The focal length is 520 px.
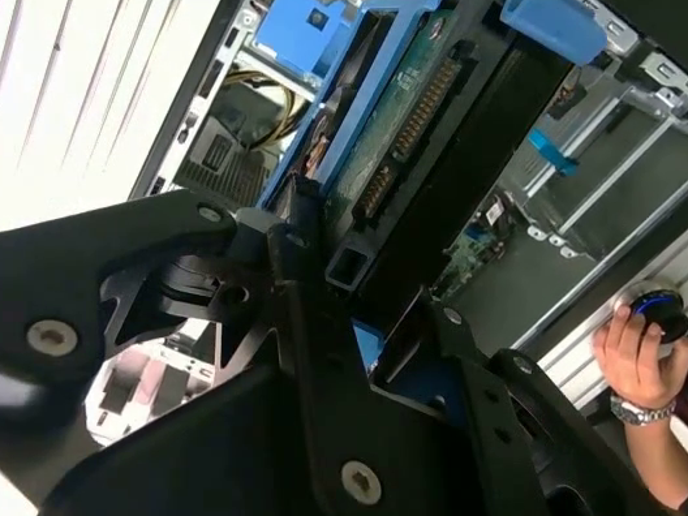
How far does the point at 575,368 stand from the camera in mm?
706

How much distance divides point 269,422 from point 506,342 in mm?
423

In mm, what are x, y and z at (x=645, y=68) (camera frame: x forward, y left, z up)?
(333, -189, 119)

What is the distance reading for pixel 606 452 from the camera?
0.104 meters

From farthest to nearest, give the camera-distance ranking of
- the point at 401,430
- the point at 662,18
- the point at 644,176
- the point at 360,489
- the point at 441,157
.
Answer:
the point at 644,176
the point at 662,18
the point at 441,157
the point at 401,430
the point at 360,489

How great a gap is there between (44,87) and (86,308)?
1.671 ft

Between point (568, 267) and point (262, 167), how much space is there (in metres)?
0.282

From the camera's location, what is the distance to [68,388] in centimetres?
6.2

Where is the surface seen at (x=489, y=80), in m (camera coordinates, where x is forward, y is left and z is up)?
(0.109, -0.030, 0.037)

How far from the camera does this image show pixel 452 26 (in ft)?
0.370

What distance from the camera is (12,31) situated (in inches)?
17.75

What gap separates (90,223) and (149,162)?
0.278 metres

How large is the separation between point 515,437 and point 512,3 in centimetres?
8.0

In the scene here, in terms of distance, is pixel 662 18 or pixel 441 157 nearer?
pixel 441 157

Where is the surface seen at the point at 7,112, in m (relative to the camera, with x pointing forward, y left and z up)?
(0.489, 0.334, 0.144)

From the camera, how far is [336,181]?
0.489 ft

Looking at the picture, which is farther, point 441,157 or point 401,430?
point 441,157

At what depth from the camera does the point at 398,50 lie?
0.462ft

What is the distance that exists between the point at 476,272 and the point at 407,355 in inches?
19.01

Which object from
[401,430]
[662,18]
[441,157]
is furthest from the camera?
[662,18]

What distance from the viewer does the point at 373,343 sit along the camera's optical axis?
129mm

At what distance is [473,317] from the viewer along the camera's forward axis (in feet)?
1.782
